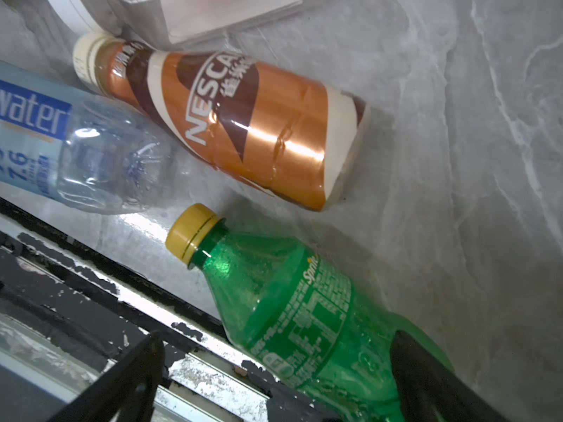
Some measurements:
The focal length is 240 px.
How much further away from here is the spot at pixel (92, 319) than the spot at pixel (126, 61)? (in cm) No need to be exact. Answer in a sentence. The spot at pixel (92, 319) is farther by 4 cm.
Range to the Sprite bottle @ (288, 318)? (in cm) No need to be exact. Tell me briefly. Roughly 10 cm.
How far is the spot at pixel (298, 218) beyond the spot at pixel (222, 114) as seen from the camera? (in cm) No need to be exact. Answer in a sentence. It's 6 cm farther away.
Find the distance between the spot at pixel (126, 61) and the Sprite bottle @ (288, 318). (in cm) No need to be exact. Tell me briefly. Around 15 cm, point to point.
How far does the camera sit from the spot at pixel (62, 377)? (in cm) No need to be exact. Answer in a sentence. It's 16 cm away.
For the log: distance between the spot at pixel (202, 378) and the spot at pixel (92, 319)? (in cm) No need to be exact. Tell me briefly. roughly 9 cm
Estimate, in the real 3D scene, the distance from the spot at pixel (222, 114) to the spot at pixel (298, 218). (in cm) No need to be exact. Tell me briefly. Approximately 8 cm.
